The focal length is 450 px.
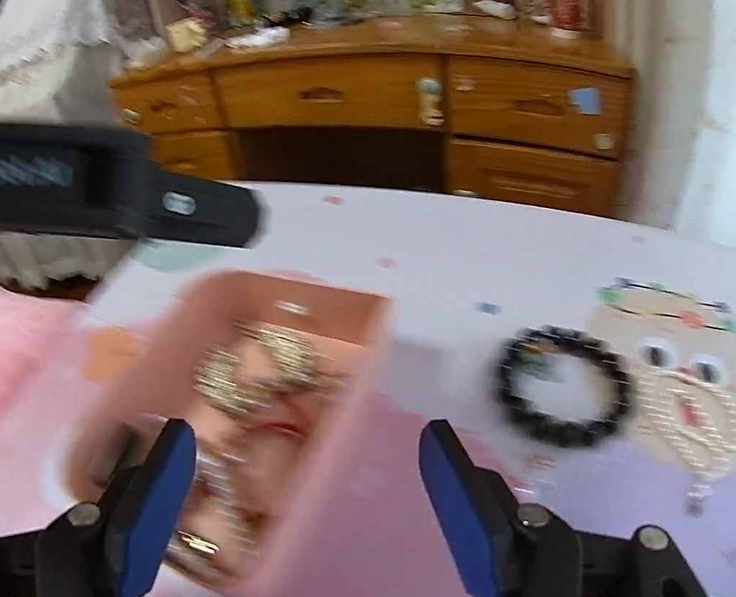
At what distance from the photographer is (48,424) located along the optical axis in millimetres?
254

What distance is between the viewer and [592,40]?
0.75 meters

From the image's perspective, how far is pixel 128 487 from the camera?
7.8cm

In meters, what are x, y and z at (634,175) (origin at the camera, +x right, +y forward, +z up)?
(0.481, 0.667, 0.217)

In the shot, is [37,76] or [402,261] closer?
[402,261]

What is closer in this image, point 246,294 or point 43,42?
point 246,294

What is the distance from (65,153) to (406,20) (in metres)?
1.10

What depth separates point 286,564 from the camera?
0.18 m

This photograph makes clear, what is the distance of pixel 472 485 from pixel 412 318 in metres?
0.22

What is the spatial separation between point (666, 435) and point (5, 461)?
1.470ft

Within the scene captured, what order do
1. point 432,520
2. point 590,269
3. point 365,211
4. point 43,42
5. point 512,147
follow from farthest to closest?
point 43,42
point 512,147
point 365,211
point 590,269
point 432,520

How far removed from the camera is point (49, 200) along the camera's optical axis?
61 mm

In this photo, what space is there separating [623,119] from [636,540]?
31.72 inches

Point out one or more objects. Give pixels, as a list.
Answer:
- black bracelet (558,383)

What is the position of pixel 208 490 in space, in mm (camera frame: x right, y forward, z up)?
(-85, 216, -106)

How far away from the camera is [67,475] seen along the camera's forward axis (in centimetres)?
18.0

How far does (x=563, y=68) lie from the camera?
638mm

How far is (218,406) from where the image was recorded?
25.9 cm
